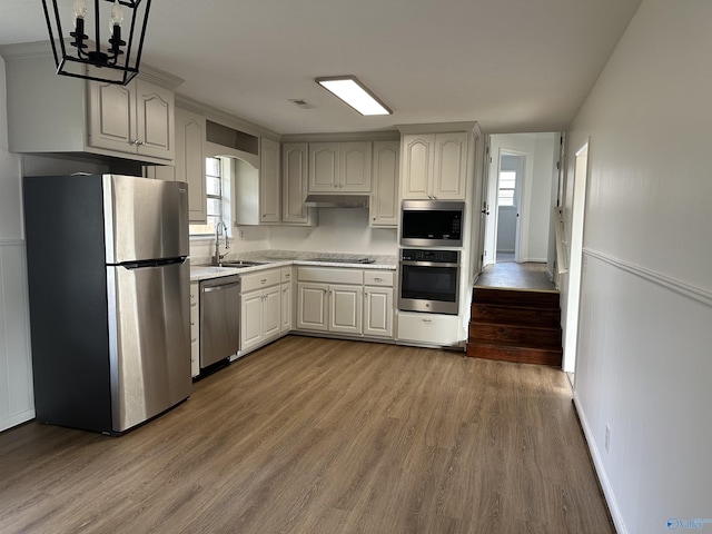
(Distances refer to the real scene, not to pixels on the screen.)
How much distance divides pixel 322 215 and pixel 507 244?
582 centimetres

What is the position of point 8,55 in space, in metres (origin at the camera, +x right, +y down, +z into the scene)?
(-2.15, -1.31, 2.90)

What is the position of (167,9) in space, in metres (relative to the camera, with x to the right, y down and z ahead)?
(-0.94, -1.28, 2.33)

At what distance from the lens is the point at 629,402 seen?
81.7 inches

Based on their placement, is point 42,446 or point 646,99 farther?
point 42,446

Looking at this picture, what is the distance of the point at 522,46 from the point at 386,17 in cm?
88

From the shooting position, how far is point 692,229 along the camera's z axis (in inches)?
57.3

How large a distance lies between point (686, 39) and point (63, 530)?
3.15m

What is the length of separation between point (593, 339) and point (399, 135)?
3.27m

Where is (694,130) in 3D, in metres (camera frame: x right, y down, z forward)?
(1.06, -0.43, 1.47)

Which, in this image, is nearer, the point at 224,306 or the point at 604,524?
the point at 604,524

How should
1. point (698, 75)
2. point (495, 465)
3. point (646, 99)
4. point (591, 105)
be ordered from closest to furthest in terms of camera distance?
point (698, 75) < point (646, 99) < point (495, 465) < point (591, 105)

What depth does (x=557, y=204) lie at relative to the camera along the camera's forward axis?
6.16 meters

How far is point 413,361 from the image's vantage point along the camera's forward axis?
4.72 metres

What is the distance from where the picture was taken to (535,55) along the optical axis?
9.35 feet

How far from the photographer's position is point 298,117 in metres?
4.70

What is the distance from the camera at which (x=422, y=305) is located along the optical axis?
5141mm

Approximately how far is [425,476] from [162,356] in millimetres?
1909

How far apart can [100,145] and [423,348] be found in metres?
3.65

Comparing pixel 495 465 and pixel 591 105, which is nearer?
pixel 495 465

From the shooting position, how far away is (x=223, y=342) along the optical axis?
4242mm

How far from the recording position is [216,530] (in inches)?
83.0

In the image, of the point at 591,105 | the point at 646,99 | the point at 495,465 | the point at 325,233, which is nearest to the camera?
the point at 646,99
